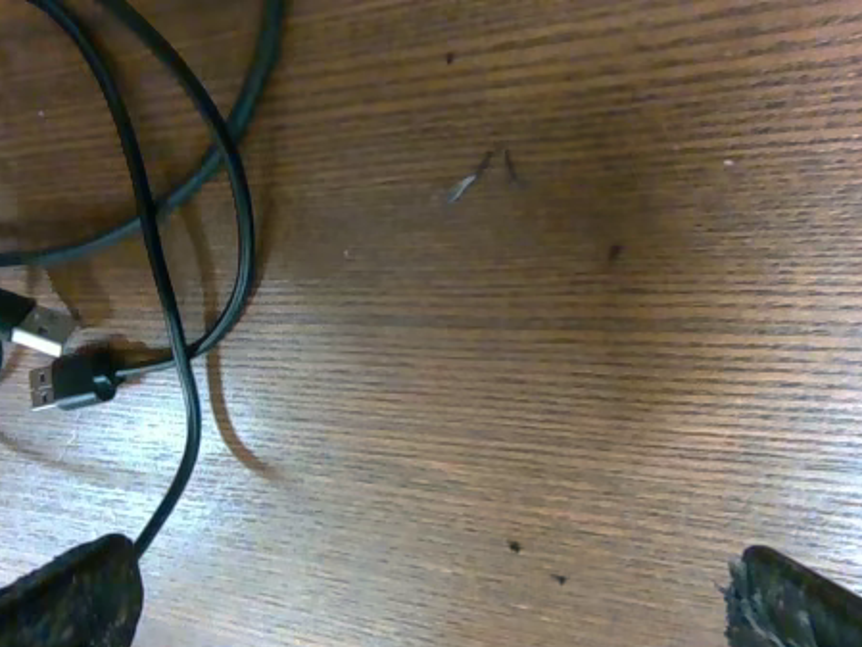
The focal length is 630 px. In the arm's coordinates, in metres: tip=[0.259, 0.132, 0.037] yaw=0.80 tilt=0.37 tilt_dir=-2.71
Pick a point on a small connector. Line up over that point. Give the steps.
Small connector: pixel (73, 384)
Going straight down, the gripper lands at: (518, 439)
Offset right in the picture ≈ -0.127 m
Offset up in the picture ≈ -0.002 m
Picture right, in the arm's axes = (cos(yaw), sin(yaw)) = (cos(0.80), sin(0.80)) = (0.697, 0.717)
Picture up, in the arm's axes = (-sin(yaw), cos(yaw)) = (-0.717, 0.697)
Move = offset right · picture right + offset up · picture up = -0.127 · (0.697, 0.717) + (-0.002) · (-0.717, 0.697) = (-0.087, -0.092) m
Goal = tip + move = (0.259, 0.132) + (-0.087, -0.092) = (0.172, 0.040) m
Distance to move = √((-0.087)² + (-0.092)²) = 0.127 m
Already lined up (within 0.02 m)? 0.127 ≥ 0.02, so no
